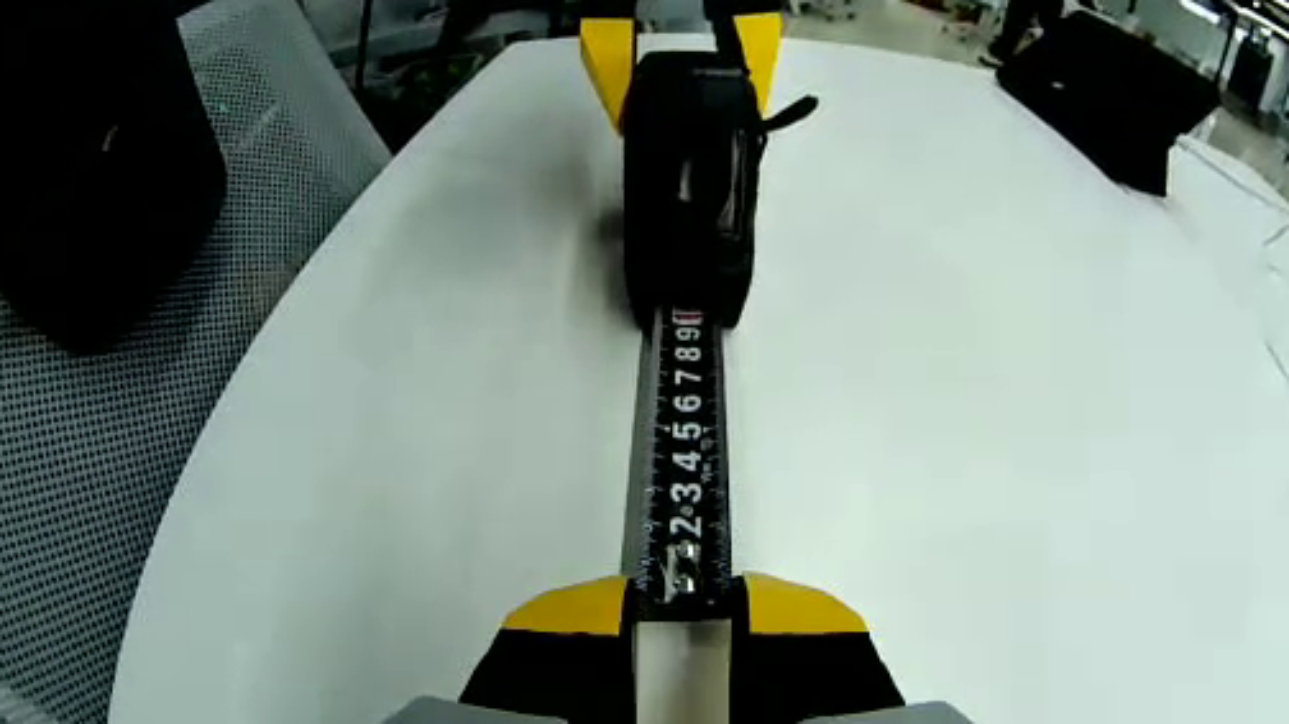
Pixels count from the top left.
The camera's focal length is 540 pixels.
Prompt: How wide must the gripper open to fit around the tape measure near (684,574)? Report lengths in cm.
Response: 2.4 cm

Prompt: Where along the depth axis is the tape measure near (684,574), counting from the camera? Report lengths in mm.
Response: 120 mm

